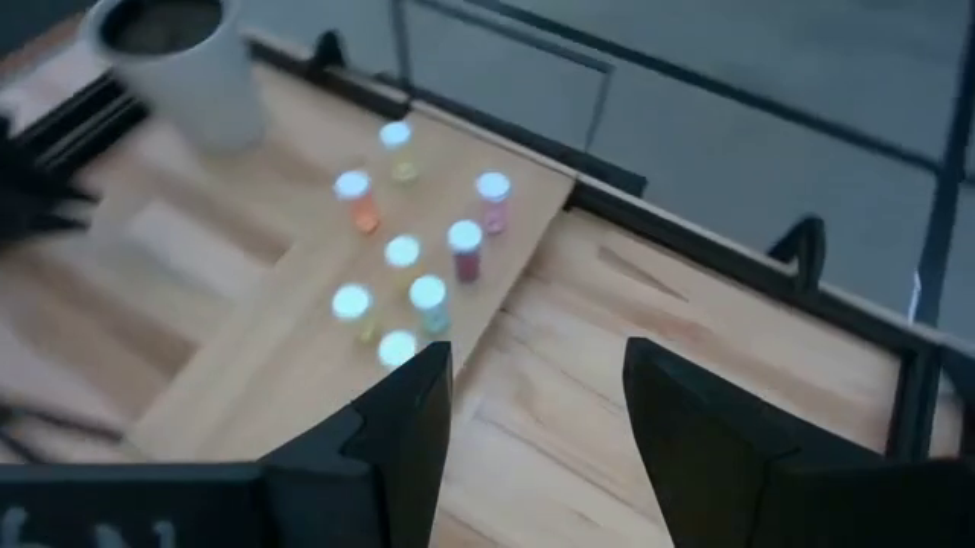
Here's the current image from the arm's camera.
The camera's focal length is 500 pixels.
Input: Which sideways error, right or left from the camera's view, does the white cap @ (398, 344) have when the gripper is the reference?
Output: left
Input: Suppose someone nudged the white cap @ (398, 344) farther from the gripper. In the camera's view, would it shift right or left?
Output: left
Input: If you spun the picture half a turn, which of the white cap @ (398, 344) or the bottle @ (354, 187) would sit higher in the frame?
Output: the white cap
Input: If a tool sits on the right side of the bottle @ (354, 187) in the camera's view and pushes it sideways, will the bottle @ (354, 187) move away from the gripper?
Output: yes
